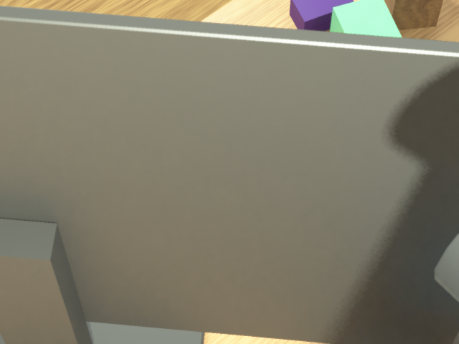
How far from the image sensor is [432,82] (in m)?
0.549

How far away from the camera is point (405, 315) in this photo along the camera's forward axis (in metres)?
0.803

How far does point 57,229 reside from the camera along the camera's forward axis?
2.375ft

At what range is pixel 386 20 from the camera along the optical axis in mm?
1070

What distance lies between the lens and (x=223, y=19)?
1138mm

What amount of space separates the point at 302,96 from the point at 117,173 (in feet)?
0.456

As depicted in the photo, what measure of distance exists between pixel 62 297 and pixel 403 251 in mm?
223

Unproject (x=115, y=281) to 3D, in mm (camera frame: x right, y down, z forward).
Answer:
(-78, 75, 799)

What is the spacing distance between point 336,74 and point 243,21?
1.960ft

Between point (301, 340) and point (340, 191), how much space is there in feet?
0.785

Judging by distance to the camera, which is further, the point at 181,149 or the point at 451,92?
the point at 181,149

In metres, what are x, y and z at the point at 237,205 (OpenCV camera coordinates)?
(0.005, 0.019, 0.680)

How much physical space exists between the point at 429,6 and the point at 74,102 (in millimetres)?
586

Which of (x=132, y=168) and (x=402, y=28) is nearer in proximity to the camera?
(x=132, y=168)

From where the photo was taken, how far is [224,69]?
55.5 centimetres

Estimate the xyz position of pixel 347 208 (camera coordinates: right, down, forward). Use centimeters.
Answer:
(6.8, 2.1, 67.0)

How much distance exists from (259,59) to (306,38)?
2.7cm

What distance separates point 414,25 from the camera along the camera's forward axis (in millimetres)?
1128

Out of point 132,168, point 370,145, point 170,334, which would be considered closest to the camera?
point 370,145

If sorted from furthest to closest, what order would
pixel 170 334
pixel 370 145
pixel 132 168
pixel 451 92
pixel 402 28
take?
pixel 402 28 → pixel 170 334 → pixel 132 168 → pixel 370 145 → pixel 451 92

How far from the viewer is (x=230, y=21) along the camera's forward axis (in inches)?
44.79

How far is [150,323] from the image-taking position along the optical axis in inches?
34.00

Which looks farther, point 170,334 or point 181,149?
point 170,334
